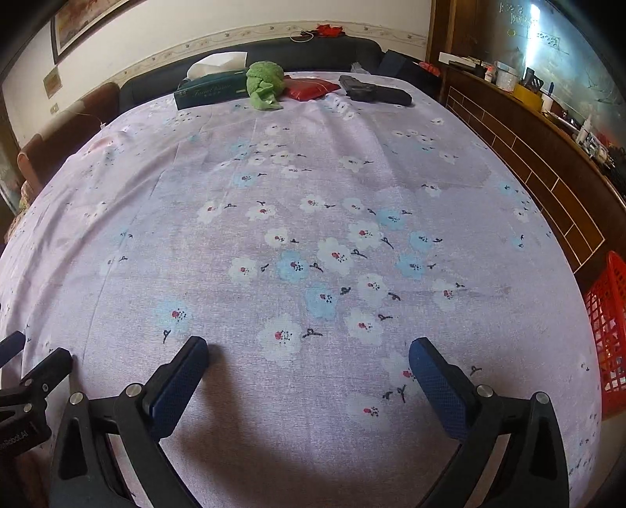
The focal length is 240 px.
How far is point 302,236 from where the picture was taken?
0.15 metres

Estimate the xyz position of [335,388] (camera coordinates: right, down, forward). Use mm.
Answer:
(13, 56, 103)

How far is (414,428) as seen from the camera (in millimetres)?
89

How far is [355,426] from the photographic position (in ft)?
0.30

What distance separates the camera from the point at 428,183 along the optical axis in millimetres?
189

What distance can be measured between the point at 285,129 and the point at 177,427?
0.29 meters

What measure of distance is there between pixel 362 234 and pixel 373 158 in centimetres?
10.4

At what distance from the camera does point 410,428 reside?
0.09 metres

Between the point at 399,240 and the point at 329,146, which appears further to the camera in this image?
the point at 329,146

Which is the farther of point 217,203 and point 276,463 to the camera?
point 217,203

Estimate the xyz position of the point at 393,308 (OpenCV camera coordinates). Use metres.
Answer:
(0.047, 0.021, 0.125)

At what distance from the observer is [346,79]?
36.3 cm

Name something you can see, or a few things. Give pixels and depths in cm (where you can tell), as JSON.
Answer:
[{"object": "brown wooden counter", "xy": [548, 168]}, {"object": "crumpled green cloth", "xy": [264, 84], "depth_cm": 29.7}, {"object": "green tissue box", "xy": [211, 92], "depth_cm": 32.1}, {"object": "red plastic basket", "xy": [608, 332]}, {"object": "red packet", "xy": [309, 89], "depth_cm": 31.8}, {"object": "dark sofa", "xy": [250, 55]}]

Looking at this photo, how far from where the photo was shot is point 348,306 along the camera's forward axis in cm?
12.6

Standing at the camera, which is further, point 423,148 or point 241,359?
point 423,148

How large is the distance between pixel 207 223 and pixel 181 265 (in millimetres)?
38

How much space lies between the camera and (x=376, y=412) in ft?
0.31

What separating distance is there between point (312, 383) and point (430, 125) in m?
0.36
